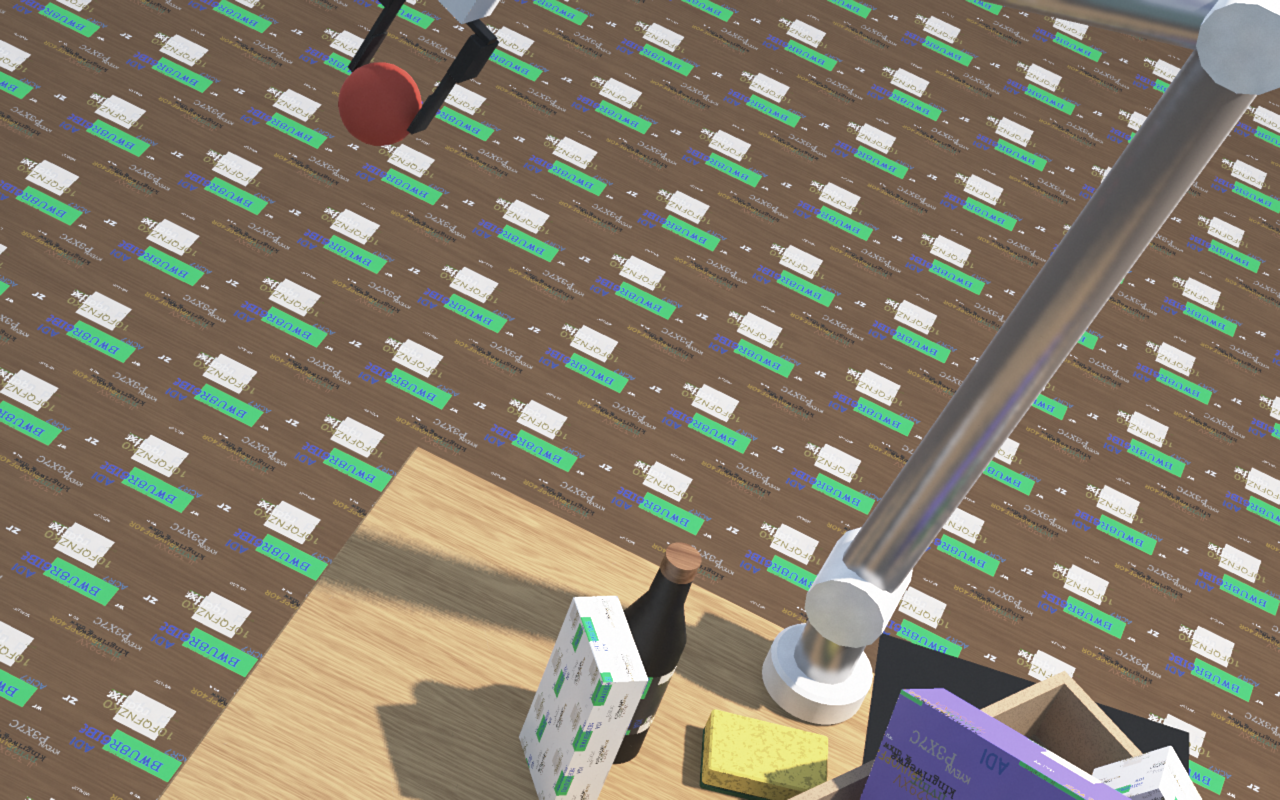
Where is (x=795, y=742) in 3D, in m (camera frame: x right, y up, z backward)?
(0.134, -0.296, -2.450)

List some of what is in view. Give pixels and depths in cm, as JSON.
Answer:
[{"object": "sponge", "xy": [760, 758], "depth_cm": 242.5}]

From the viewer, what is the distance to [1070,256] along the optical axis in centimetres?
216.0

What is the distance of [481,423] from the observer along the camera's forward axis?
4010 mm

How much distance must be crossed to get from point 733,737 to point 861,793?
0.120 m

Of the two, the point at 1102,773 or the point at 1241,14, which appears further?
the point at 1102,773

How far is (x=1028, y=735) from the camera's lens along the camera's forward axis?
256.6cm

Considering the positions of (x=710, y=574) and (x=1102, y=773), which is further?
(x=710, y=574)

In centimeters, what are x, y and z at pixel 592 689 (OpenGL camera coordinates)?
(-3.8, -23.0, -225.1)

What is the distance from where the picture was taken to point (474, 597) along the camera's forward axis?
8.228ft

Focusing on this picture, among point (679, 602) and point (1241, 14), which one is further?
point (679, 602)

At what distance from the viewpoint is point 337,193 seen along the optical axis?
4286mm

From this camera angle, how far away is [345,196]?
168.75 inches

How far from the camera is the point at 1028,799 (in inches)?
88.45

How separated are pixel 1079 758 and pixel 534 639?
50.1 cm

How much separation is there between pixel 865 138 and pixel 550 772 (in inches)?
101.98

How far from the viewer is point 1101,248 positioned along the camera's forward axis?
2.139 m

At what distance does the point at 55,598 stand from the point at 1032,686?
1507mm
